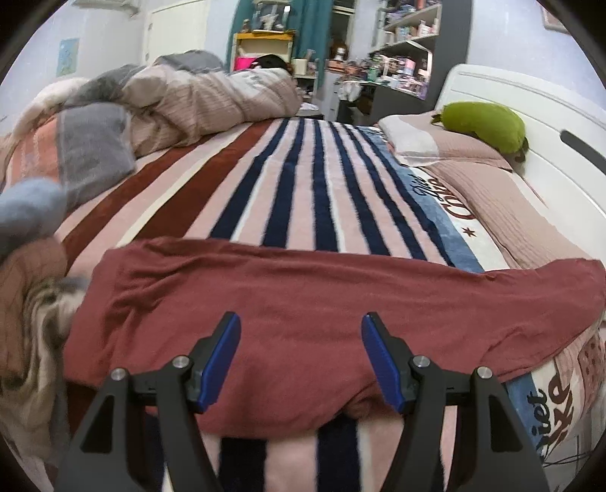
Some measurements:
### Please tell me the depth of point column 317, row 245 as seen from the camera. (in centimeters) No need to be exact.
30

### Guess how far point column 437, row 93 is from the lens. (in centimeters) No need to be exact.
101

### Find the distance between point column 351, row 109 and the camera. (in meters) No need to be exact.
1.94

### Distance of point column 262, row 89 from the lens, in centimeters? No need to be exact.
75

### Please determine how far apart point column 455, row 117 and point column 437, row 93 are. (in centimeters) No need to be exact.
68

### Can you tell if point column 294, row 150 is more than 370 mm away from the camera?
Yes.

